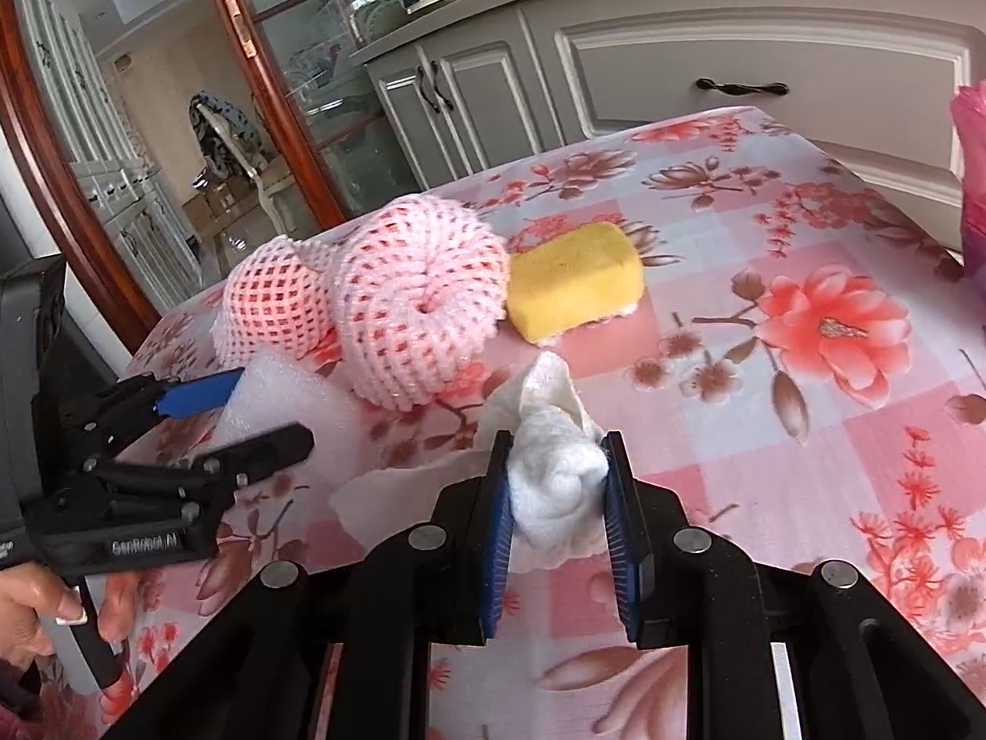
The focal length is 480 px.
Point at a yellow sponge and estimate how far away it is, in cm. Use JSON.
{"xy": [575, 279], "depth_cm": 22.2}
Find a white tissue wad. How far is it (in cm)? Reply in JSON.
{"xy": [552, 494], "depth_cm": 10.2}
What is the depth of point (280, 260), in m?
0.261
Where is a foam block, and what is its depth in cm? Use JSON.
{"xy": [270, 393], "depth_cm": 20.4}
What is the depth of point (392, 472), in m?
0.143
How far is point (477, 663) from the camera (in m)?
0.129
